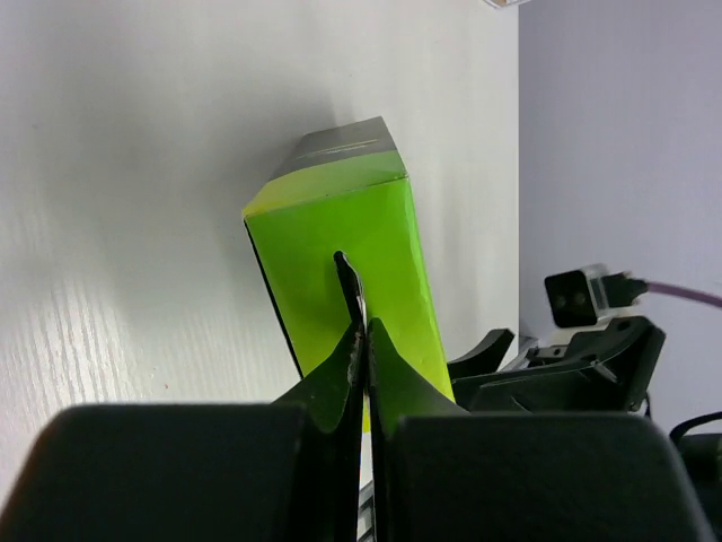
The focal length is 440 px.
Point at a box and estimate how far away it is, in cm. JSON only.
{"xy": [340, 194], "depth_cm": 13.0}
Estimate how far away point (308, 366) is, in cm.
15.1
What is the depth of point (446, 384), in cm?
16.2
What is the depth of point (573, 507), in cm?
2.9
